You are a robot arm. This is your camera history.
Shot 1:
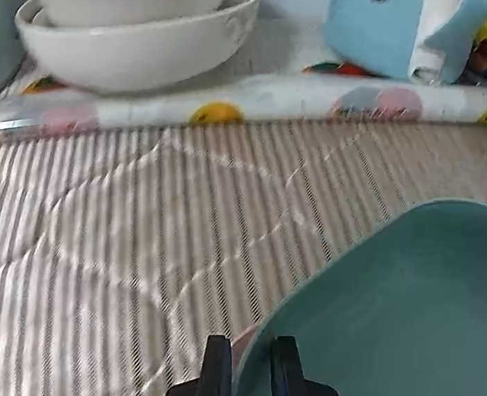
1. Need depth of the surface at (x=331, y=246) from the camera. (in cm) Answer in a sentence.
Seen from the camera, the surface at (x=331, y=246) lies at a depth of 24.9 centimeters.
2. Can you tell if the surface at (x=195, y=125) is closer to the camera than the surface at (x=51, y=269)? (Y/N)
N
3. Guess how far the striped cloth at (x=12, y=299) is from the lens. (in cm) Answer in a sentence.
The camera sees the striped cloth at (x=12, y=299) at a depth of 21.0 centimeters.
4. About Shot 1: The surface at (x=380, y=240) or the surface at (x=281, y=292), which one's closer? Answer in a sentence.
Out of the surface at (x=281, y=292) and the surface at (x=380, y=240), closest to the camera is the surface at (x=380, y=240).
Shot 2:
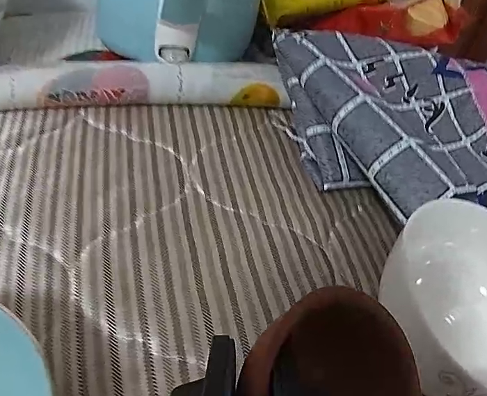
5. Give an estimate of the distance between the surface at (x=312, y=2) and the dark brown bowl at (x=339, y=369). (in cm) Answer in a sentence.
Taking depth into account, the surface at (x=312, y=2) and the dark brown bowl at (x=339, y=369) are 35.2 centimeters apart.
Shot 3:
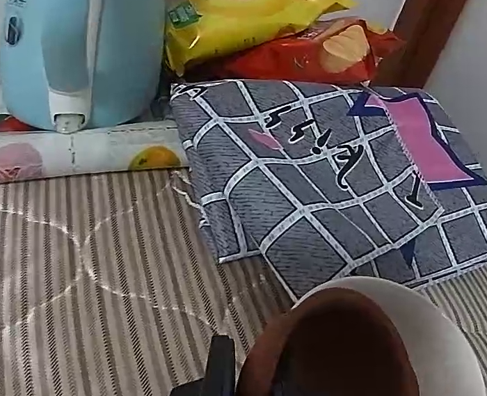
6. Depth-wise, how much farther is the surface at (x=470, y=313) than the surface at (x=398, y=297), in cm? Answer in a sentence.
Along the optical axis, the surface at (x=470, y=313) is offset behind the surface at (x=398, y=297) by 7.9 centimeters.
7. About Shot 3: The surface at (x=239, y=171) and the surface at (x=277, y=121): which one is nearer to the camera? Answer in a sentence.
Between the surface at (x=239, y=171) and the surface at (x=277, y=121), the lens is nearest to the surface at (x=239, y=171).
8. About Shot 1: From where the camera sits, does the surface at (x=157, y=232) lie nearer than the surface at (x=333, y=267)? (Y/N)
N
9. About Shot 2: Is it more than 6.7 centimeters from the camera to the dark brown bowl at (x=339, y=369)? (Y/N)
Y
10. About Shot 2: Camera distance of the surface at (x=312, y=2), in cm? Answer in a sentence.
The surface at (x=312, y=2) lies at roughly 37.9 centimeters from the camera.
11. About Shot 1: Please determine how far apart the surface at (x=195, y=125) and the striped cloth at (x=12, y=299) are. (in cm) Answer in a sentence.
The vector from the surface at (x=195, y=125) to the striped cloth at (x=12, y=299) has a length of 17.2 centimeters.
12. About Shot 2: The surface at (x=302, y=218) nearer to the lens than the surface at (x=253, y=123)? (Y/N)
Y
